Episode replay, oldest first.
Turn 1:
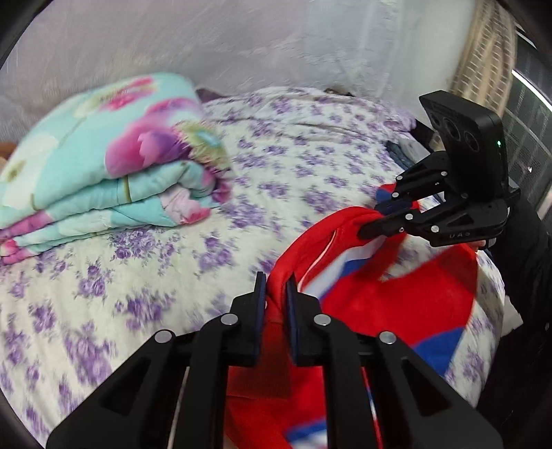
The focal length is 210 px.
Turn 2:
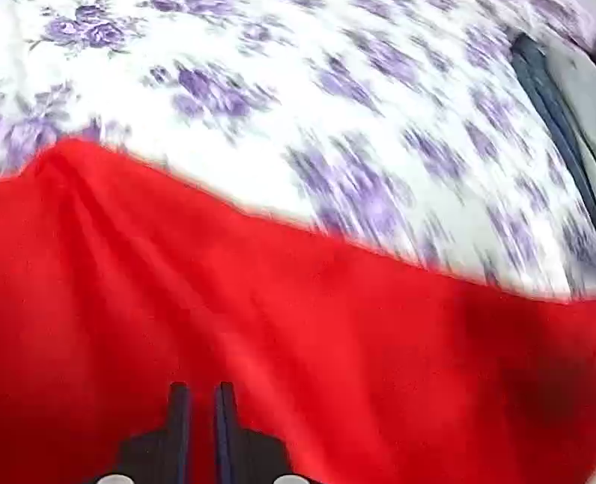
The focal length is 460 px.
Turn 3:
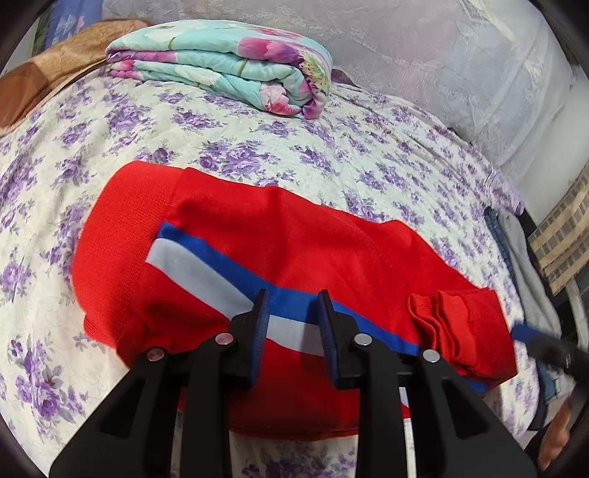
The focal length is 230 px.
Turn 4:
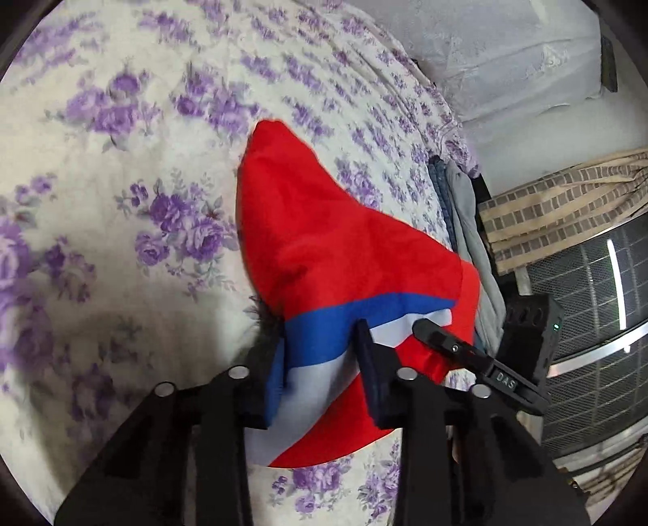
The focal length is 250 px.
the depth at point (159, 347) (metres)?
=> approximately 0.082 m
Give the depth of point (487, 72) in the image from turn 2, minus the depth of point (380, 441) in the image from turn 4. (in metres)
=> 0.312 m
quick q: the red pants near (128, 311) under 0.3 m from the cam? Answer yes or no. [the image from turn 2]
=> yes
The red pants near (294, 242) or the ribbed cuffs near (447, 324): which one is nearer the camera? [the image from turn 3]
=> the red pants
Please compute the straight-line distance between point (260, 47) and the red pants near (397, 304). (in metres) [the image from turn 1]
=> approximately 0.697 m
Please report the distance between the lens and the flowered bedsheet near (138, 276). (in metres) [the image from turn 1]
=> approximately 0.194 m
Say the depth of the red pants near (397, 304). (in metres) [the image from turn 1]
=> approximately 0.250 m
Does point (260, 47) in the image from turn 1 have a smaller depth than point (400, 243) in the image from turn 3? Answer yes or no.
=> no
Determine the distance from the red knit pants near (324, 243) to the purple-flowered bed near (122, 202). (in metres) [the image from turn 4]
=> approximately 0.100 m
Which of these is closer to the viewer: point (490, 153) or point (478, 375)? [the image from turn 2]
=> point (478, 375)
